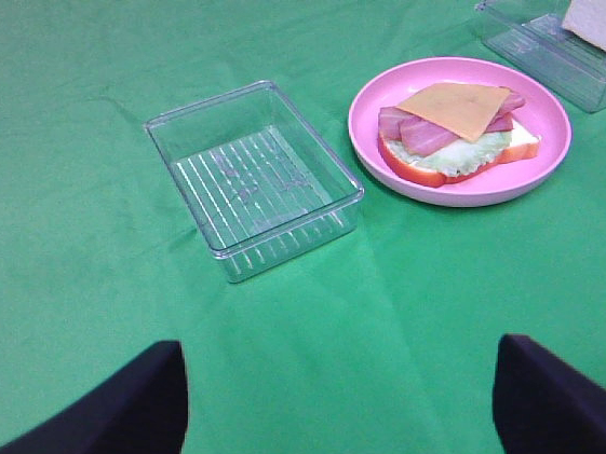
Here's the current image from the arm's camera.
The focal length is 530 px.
Distance, please: fingertips to the plate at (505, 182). [meters]
Approximately 0.413 metres.
